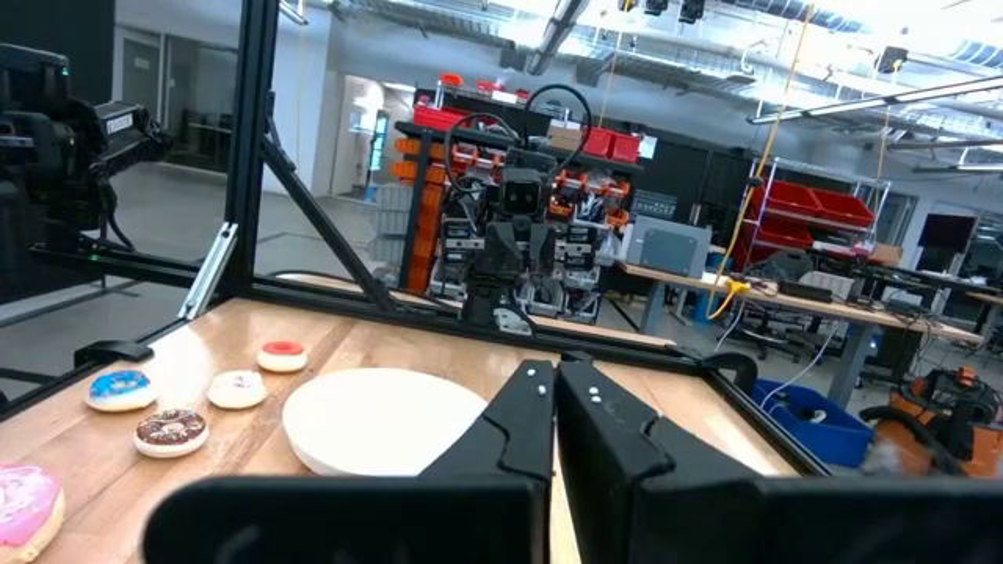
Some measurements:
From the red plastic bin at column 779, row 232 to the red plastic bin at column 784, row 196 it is 24.7 centimeters.
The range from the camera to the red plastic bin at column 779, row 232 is 350.7 centimeters.
